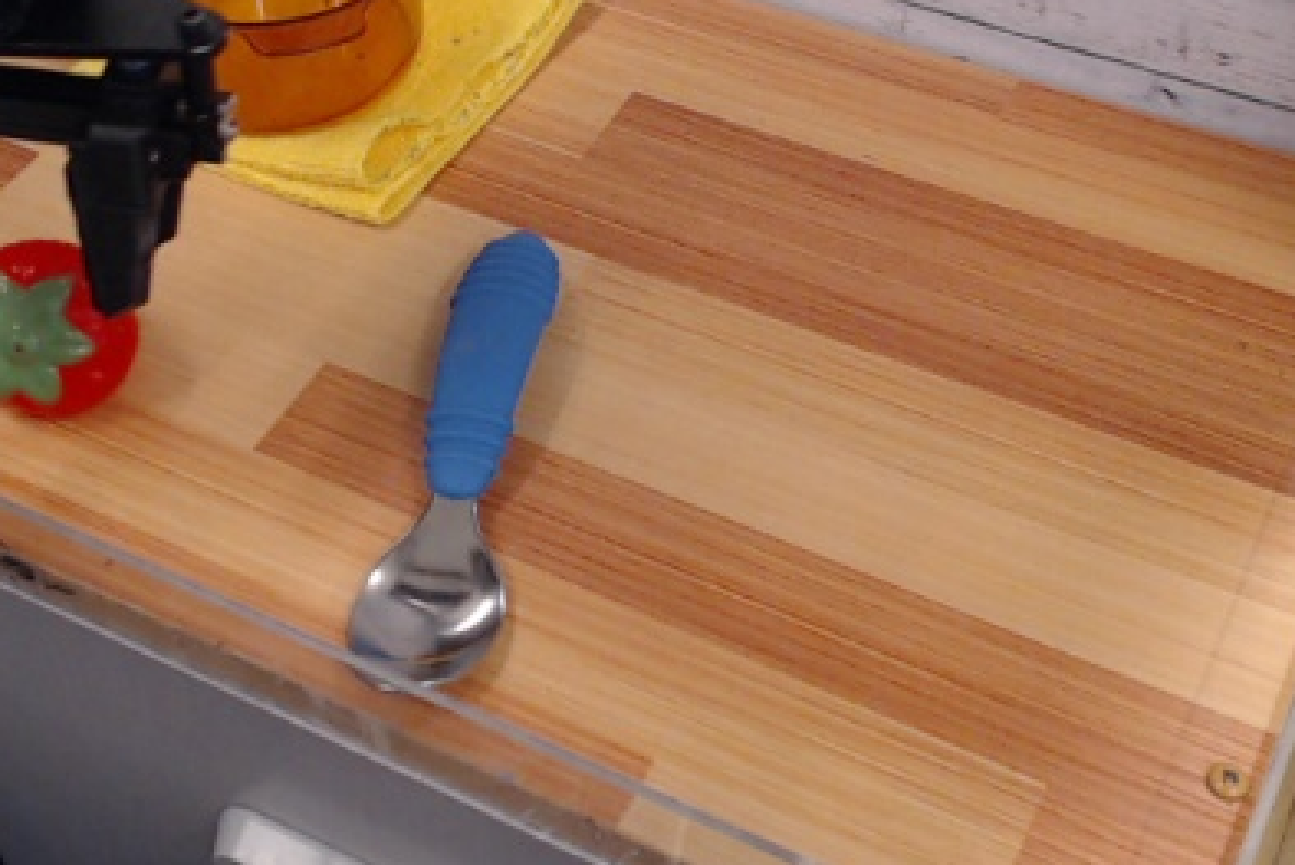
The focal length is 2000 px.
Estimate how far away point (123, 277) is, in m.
0.39
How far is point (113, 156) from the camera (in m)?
0.36
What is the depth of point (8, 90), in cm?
37.2
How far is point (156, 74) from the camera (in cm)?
36.7
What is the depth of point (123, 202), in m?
0.37
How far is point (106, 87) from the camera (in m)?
0.36
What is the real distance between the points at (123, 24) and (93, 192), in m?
0.03
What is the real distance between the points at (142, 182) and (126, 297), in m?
0.03
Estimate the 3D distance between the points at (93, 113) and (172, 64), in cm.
1.7
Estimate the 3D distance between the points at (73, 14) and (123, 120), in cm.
2.1
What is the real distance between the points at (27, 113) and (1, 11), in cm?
2.6
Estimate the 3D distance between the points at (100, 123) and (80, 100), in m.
0.01
